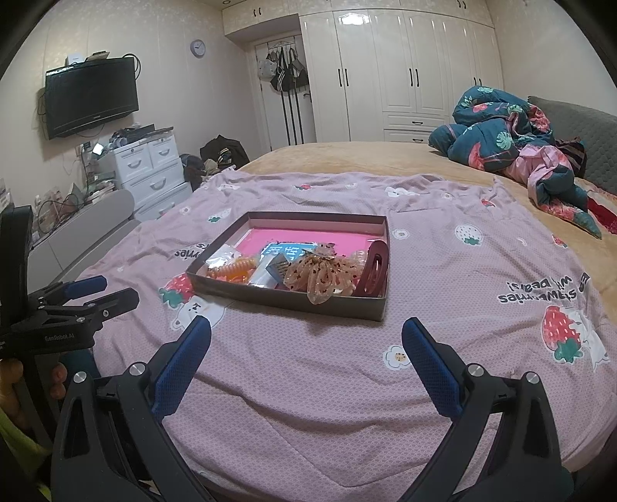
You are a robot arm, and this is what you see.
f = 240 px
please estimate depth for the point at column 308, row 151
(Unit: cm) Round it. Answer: around 139 centimeters
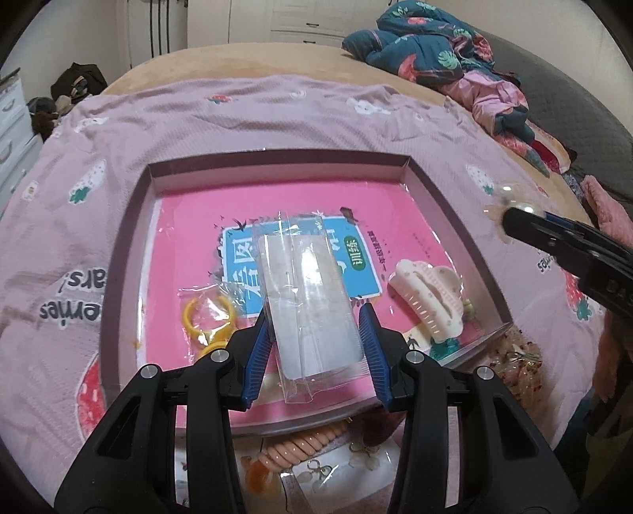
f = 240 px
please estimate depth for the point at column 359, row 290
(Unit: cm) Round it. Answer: around 19 centimeters
